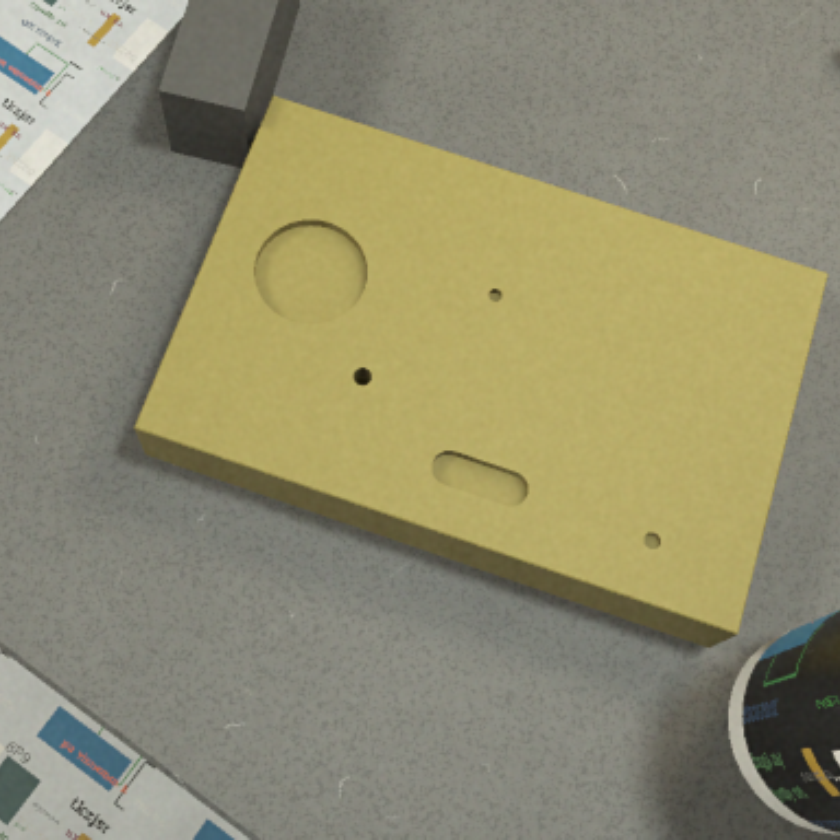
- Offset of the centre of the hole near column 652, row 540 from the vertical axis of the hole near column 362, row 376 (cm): 10.6 cm
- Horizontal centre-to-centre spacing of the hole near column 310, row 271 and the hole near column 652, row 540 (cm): 14.2 cm
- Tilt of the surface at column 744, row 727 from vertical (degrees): 0°
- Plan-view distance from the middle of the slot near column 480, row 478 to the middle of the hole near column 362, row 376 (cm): 5.1 cm
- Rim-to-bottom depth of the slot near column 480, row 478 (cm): 0.5 cm
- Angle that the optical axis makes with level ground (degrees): 72°
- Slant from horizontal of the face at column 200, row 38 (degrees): 0°
